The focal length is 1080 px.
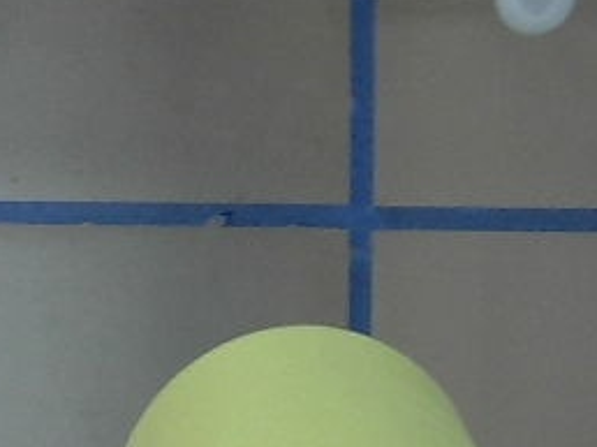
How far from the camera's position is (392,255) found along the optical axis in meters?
0.448

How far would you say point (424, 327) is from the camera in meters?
0.454

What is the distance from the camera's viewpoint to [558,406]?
45.8cm

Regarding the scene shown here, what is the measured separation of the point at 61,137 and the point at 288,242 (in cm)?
10.3

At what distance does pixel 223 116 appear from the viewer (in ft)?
1.444

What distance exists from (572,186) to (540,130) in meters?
0.026

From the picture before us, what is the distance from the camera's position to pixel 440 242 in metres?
0.445

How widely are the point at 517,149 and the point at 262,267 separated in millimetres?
114

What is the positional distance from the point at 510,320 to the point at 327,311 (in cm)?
7.7

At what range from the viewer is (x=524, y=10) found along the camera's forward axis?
0.274 meters

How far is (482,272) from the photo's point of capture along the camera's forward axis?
0.447 metres

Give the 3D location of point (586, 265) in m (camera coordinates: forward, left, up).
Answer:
(0.444, -0.118, -0.017)

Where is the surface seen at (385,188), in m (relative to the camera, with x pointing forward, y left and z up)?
(0.442, -0.035, 0.014)

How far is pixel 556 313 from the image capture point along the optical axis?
449 millimetres

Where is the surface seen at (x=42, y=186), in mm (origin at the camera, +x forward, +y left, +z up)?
(452, 107, 15)

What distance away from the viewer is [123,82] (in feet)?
1.443

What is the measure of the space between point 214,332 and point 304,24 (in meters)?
0.134

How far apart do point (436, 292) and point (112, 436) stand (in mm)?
158
